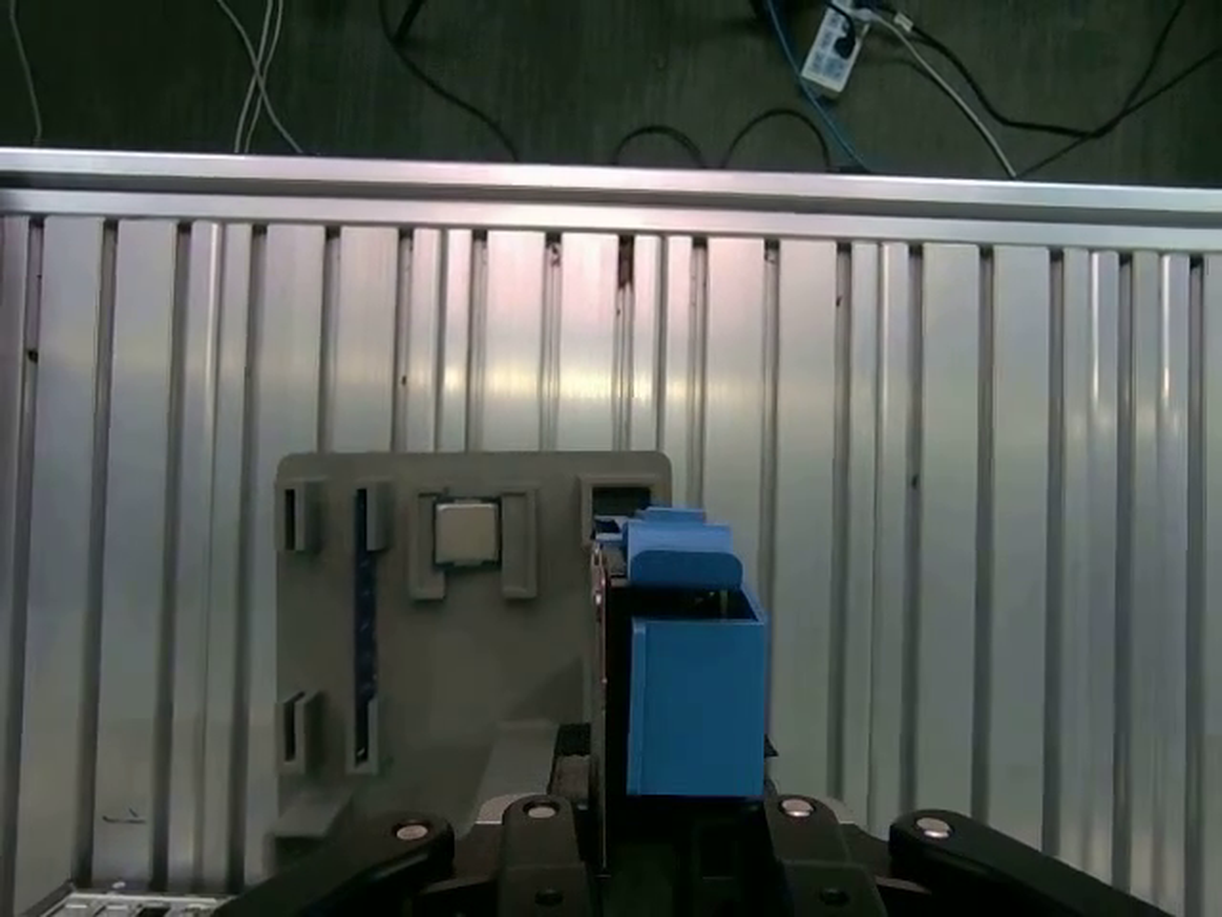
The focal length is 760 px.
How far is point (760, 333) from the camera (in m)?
0.415
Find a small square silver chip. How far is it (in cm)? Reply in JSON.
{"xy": [466, 532], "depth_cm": 38.9}
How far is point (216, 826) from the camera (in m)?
0.398
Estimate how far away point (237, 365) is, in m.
0.407
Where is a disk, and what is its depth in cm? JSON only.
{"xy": [688, 671], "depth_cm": 11.2}
